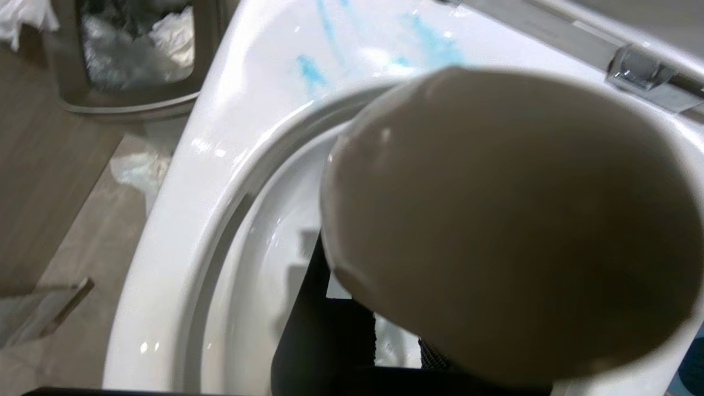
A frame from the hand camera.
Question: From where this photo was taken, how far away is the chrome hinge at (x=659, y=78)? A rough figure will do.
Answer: About 25 cm from the camera.

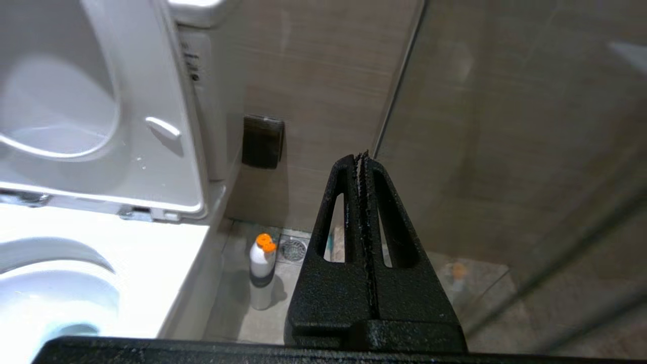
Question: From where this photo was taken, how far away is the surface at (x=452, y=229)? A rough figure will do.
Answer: About 93 cm from the camera.

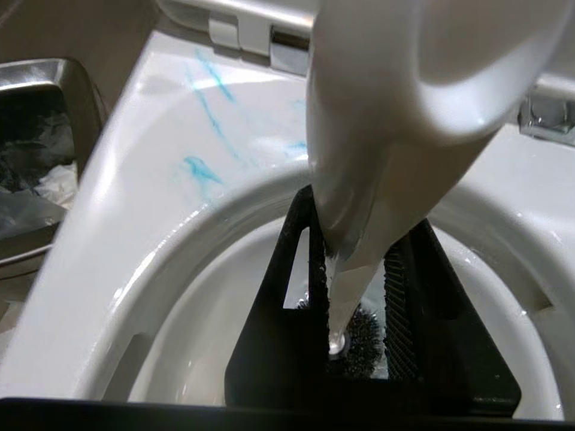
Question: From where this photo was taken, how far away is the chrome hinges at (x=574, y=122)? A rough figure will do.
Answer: About 23 cm from the camera.

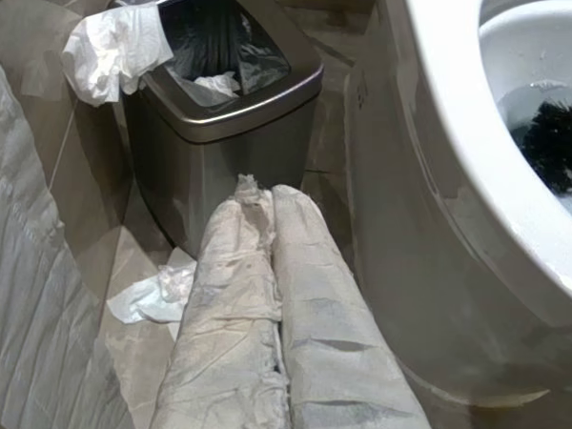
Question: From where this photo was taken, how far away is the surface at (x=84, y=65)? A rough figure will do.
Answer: About 60 cm from the camera.

